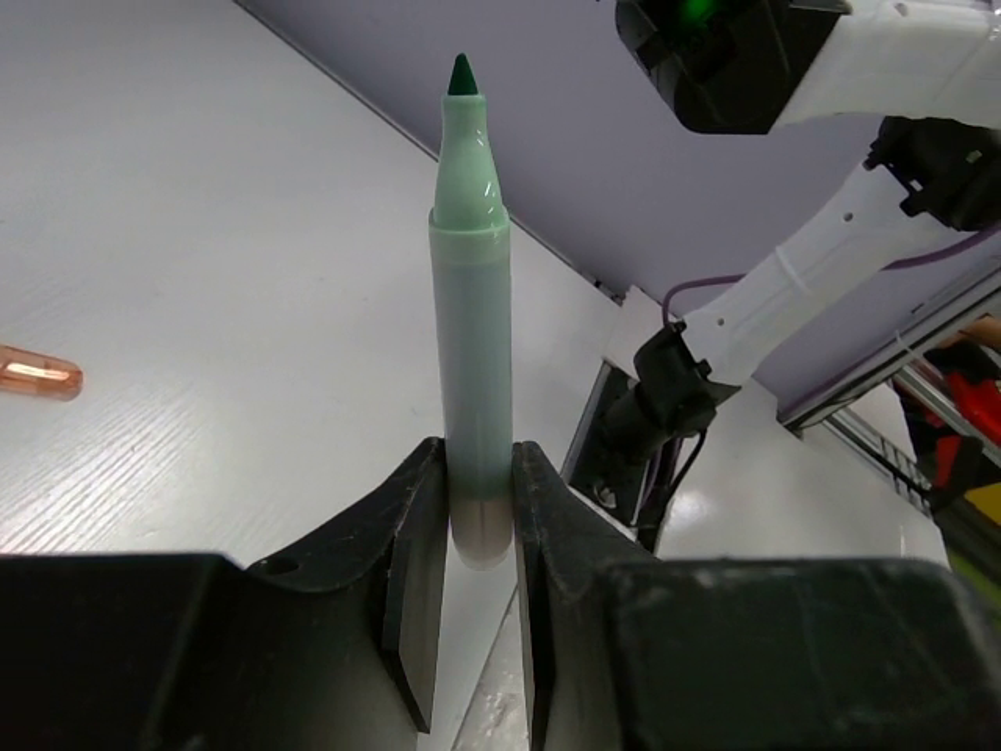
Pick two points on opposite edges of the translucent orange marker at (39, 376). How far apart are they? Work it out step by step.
True size ≈ 2.4 cm
Edges: (36, 394), (43, 356)
Apparent size = √((43 − 36)² + (394 − 356)²) = 39 px
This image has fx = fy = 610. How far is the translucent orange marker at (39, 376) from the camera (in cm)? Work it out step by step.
Depth = focal length × true size ÷ apparent size = 610 × 2.4 ÷ 39 = 37.5 cm
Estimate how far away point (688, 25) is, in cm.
23.0
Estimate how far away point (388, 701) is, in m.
0.06
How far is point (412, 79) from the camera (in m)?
0.80
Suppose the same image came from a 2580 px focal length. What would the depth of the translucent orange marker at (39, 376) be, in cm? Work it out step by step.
Depth = focal length × true size ÷ apparent size = 2580 × 2.4 ÷ 39 = 158.8 cm
